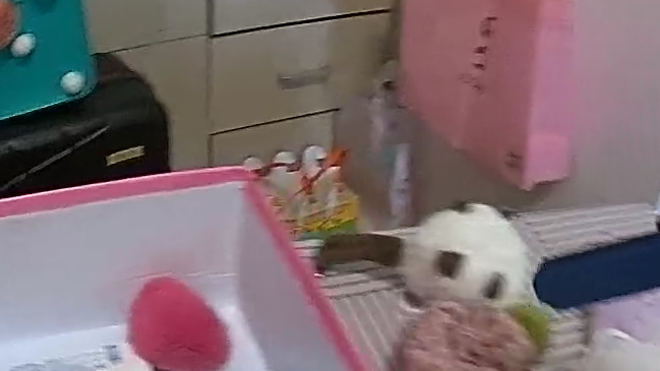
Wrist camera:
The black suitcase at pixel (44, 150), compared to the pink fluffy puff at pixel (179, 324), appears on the left side in the image.
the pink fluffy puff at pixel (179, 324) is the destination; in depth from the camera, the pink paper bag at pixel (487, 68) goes closer
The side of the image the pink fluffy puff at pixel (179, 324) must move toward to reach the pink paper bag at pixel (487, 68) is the right.
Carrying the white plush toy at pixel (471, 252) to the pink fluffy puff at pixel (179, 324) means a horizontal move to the left in the frame.
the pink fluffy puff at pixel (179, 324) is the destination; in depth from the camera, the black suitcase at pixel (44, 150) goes closer
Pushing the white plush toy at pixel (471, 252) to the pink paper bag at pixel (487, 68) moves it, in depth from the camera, farther
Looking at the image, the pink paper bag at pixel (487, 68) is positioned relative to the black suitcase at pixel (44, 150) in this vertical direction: up.
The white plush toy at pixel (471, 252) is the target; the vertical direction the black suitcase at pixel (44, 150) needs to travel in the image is down.
